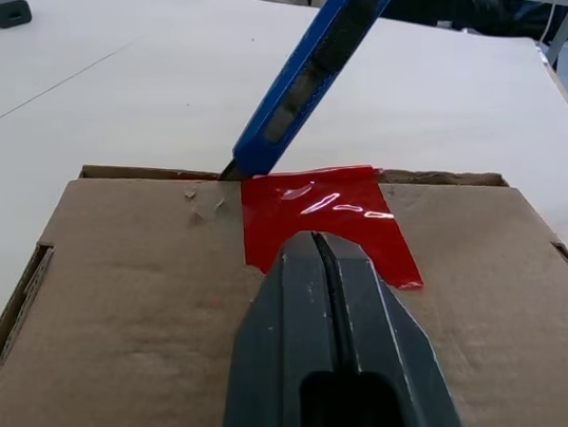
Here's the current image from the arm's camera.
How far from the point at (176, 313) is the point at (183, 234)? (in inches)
1 inch
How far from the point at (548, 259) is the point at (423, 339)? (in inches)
3 inches
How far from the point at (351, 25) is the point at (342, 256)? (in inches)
3 inches
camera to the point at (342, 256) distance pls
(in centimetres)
8 centimetres
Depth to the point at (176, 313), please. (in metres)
0.10 metres
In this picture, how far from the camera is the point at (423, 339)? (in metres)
0.06 metres
